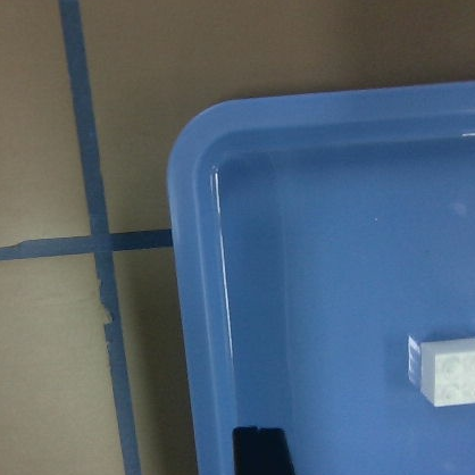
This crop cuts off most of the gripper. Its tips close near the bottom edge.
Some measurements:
[request] Check whether the block seen at column 455, row 366 lies right of the TCP. True or false?
[reply] True
[request] Would moving the gripper 50 mm in its pointing direction leave it still before the block seen at column 455, row 366? True or false?
[reply] True
